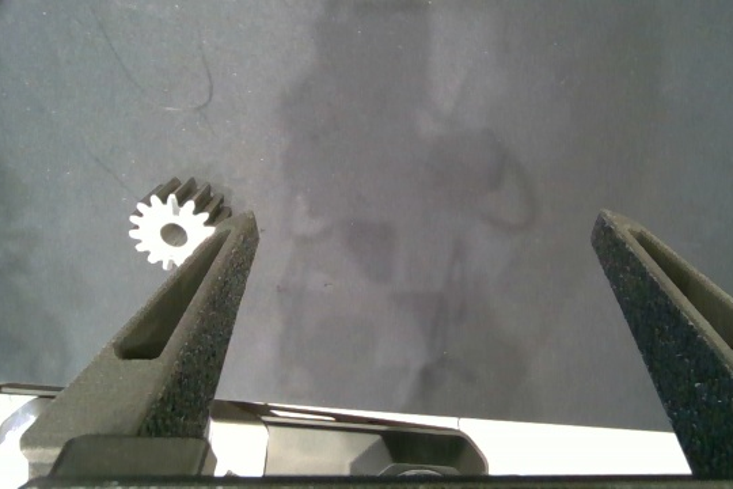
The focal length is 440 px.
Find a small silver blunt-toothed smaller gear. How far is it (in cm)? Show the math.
Location: (181, 211)
Endpoints: (141, 252), (208, 185)
Size in the image = √((208 - 141)² + (252 - 185)²) = 95 px
Real size ≈ 5.5 cm
Distance = focal length · real size / size in the image = 440 · 5.5 / 95 = 25.5 cm
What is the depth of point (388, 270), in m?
0.31
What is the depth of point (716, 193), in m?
0.29
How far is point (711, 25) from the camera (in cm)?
23.9
